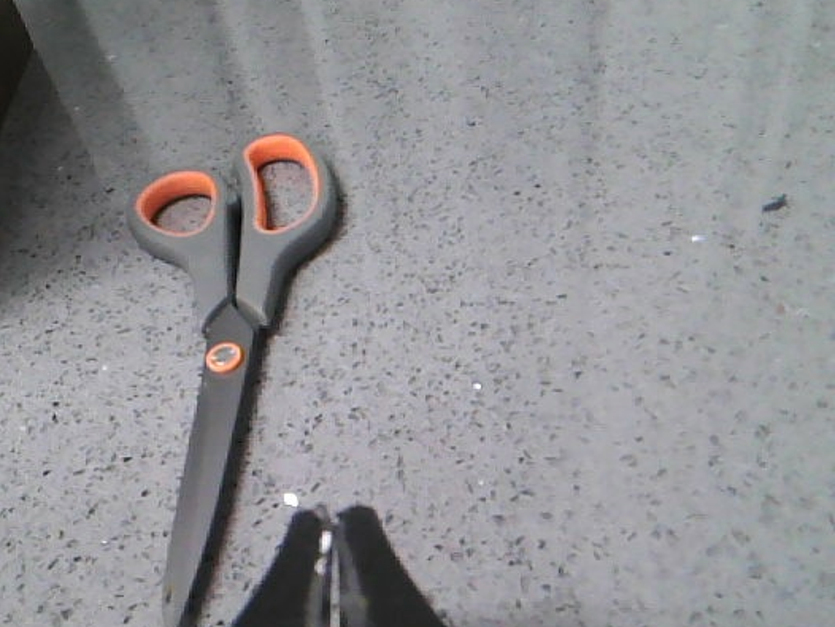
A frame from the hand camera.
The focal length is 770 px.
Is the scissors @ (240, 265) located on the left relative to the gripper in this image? Yes.
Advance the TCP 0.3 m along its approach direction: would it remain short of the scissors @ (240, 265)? No.
